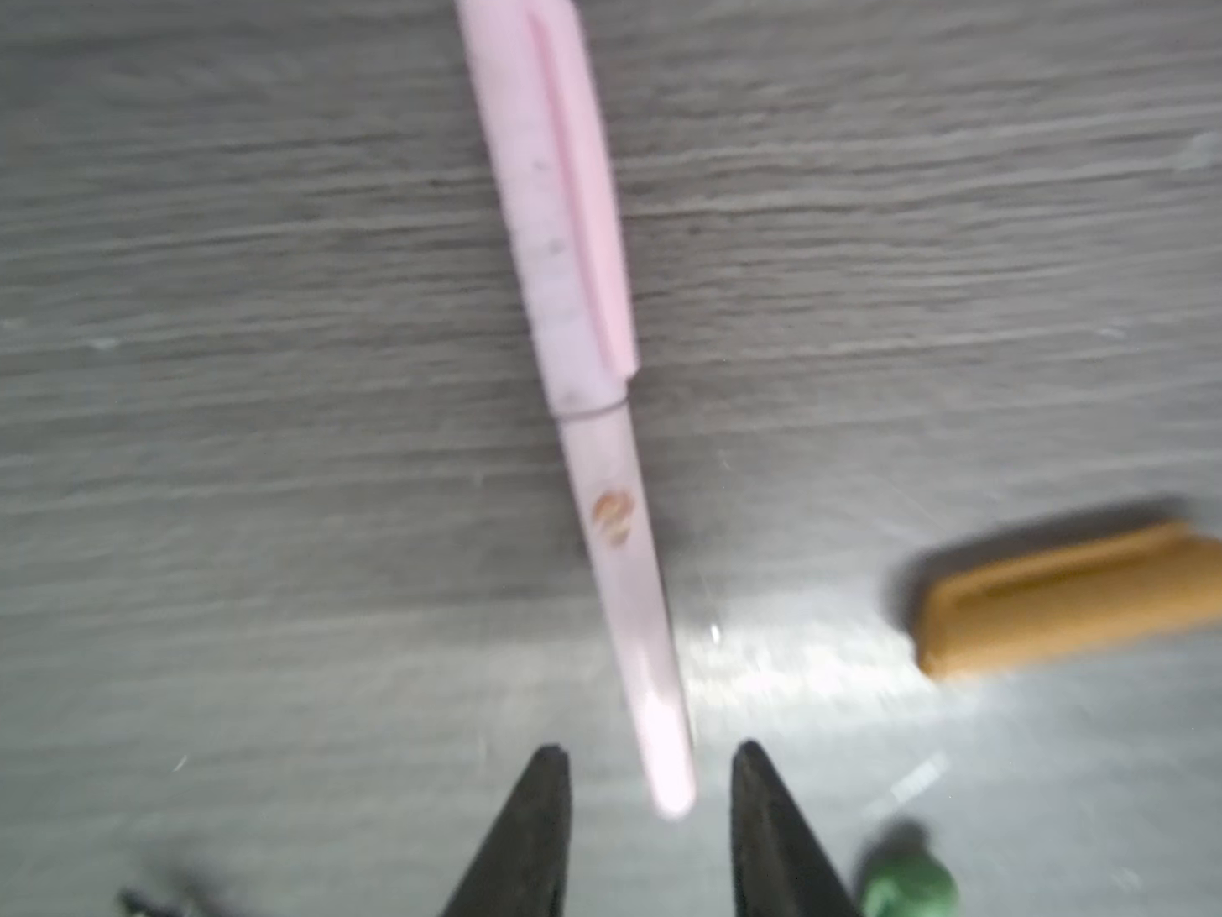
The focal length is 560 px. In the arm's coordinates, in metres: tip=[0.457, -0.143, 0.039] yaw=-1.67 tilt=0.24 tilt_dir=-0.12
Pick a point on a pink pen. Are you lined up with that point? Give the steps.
Pink pen: pixel (519, 18)
Spot straight below the gripper: (639, 722)
Error right in the image ≈ -0.016 m
Error up in the image ≈ 0.108 m
Image right, in the arm's axes = (cos(yaw), sin(yaw)) = (cos(-1.67), sin(-1.67)) = (-0.099, -0.995)
Image up, in the arm's axes = (-sin(yaw), cos(yaw)) = (0.995, -0.099)
Move = error right × image right + error up × image up = -0.016 × (-0.099, -0.995) + 0.108 × (0.995, -0.099) = (0.109, 0.005) m
Goal = tip + move = (0.457, -0.143) + (0.109, 0.005) = (0.566, -0.138) m
Distance to move = √(0.109² + 0.005²) = 0.109 m
Lined up (within 0.02 m)? 0.109 ≥ 0.02, so no
